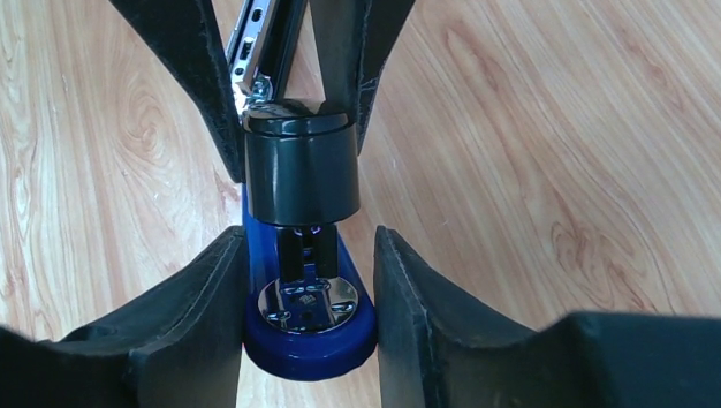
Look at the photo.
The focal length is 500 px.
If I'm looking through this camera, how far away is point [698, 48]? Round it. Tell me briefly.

Approximately 28 cm.

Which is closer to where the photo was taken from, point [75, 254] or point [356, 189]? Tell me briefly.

Point [356, 189] sits closer.

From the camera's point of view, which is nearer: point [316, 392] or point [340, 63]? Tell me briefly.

Point [340, 63], it seems.

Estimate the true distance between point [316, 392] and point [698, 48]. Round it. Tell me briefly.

27 cm or so.

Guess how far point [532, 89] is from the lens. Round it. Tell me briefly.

That's 28 cm.

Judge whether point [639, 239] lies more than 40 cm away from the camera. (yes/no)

no

